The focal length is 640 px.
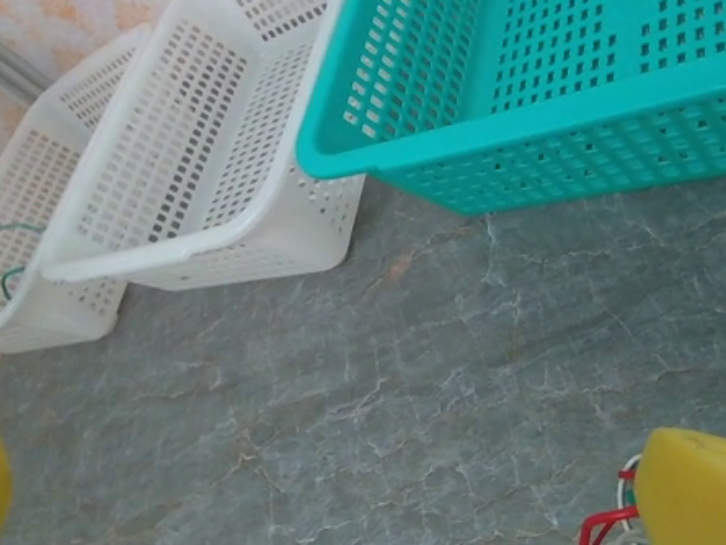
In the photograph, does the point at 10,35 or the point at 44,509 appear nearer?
the point at 44,509

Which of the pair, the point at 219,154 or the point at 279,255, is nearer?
the point at 279,255

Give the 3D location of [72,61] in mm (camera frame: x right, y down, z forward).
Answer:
(-376, -273, 780)

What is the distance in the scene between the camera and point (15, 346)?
616 millimetres

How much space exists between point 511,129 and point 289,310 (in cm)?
23.5

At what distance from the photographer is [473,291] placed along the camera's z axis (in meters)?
0.352

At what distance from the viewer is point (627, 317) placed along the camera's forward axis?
29.5 cm

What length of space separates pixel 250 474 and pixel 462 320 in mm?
158

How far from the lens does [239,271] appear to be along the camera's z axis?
44.1 cm

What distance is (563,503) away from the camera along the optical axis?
27.5 cm

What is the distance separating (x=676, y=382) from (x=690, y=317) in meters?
0.029

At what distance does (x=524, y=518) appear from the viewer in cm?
28.2

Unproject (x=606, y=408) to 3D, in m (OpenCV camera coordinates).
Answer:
(0.103, 0.057, 0.282)

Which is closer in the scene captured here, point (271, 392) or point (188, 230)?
point (271, 392)

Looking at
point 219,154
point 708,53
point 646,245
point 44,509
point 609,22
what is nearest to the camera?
point 646,245

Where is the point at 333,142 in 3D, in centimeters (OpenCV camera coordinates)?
(-1.6, -6.8, 33.1)

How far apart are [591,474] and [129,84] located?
47.9 cm

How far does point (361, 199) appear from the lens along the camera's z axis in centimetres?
44.5

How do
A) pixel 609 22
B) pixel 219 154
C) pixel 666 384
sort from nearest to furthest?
pixel 666 384 < pixel 609 22 < pixel 219 154

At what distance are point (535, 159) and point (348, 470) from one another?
18.7cm

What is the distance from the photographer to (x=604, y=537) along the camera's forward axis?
0.851ft

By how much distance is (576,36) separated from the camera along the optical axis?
0.388 metres

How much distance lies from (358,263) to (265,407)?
0.355 ft
